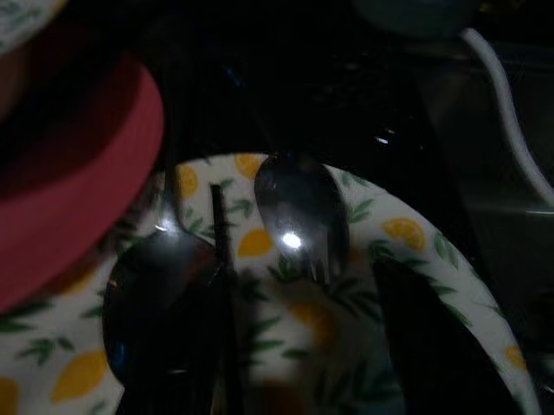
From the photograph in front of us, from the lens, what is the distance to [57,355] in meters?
0.121

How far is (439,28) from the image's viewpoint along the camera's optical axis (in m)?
0.287

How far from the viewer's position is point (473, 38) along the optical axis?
0.307 metres

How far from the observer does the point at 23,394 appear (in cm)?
11.4

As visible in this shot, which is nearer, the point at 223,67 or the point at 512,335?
the point at 512,335

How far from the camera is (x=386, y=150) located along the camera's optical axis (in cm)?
21.6

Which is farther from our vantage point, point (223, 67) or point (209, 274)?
point (223, 67)

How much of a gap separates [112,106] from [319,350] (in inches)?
6.26

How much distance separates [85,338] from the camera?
125 millimetres

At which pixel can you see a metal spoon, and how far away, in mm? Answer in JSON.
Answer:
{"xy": [299, 217], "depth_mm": 160}

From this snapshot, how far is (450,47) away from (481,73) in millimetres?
39

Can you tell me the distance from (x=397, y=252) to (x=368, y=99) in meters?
0.131

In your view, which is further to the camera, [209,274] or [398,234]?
[398,234]

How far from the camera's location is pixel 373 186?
175 millimetres

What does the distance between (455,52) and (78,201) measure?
0.320 m

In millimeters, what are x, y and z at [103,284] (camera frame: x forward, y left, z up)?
(136, 69, -30)

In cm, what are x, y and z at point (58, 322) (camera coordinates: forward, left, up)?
(12.6, 8.1, -4.1)

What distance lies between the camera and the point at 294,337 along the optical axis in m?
0.135

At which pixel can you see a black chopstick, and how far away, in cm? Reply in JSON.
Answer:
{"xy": [221, 251], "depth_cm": 15.0}
